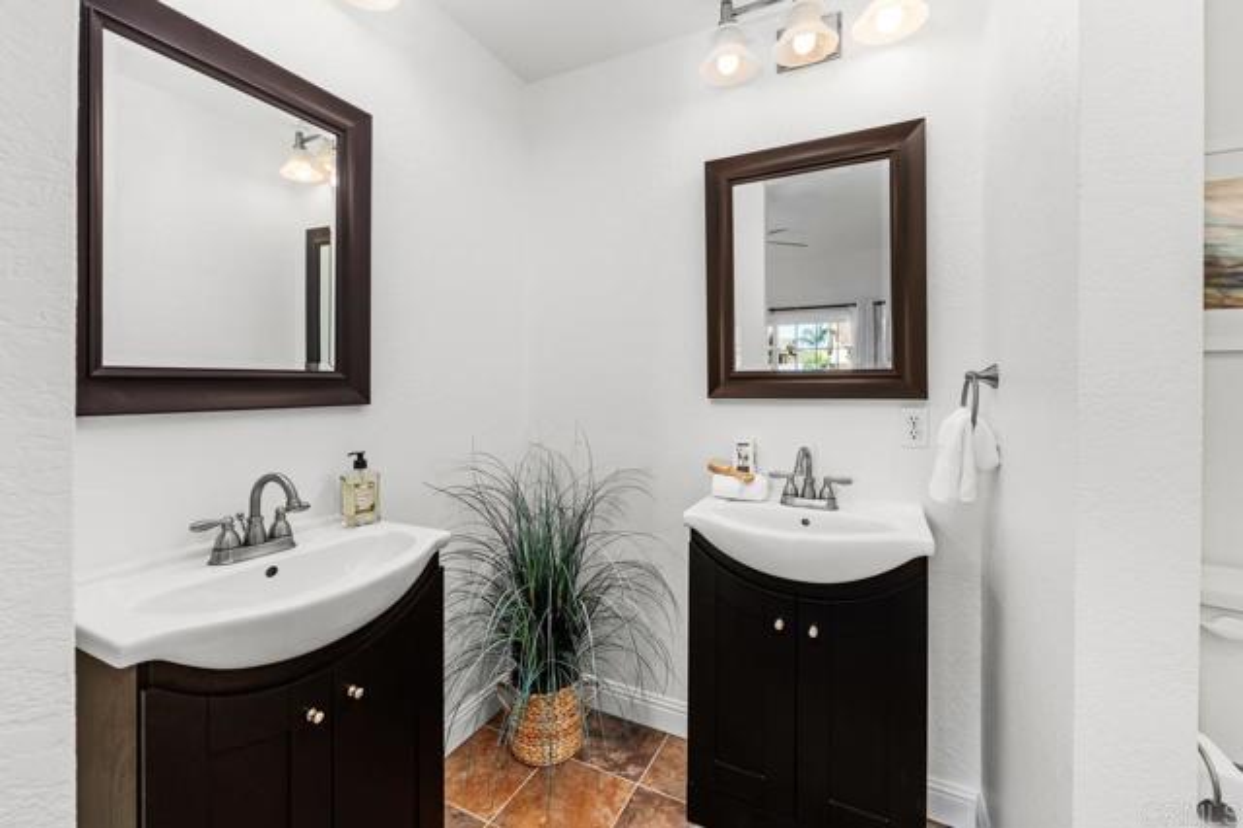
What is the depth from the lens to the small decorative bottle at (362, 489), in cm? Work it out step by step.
Edge pixels: (358, 450), (361, 526)
True size across the view ≈ 19.3 cm
Apparent size = √((361 − 358)² + (526 − 450)²) = 76 px
Focal length ≈ 480 px
Depth = focal length × true size ÷ apparent size = 480 × 19.3 ÷ 76 = 121.9 cm
